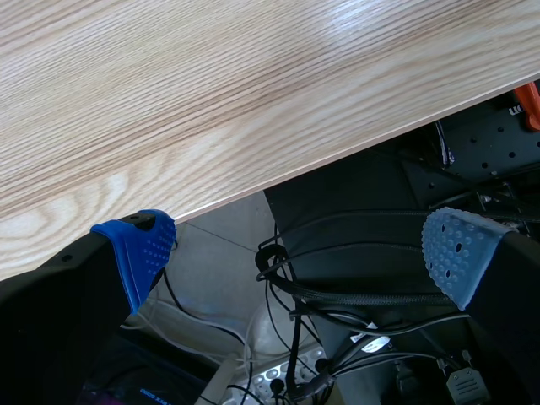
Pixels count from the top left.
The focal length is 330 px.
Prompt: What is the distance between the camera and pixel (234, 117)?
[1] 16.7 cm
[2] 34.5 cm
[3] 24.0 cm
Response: [1]

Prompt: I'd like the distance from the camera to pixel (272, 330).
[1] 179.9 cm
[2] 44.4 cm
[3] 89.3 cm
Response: [3]

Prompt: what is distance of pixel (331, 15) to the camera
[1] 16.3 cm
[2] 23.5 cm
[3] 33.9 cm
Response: [1]

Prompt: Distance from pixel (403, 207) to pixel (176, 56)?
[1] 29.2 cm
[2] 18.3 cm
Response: [1]

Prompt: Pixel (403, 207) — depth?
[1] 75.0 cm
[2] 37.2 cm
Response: [2]

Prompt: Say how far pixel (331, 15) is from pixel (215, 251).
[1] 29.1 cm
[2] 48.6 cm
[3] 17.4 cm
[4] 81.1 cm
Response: [4]

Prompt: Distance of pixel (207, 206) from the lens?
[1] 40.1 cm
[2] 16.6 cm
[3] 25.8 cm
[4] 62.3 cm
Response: [2]

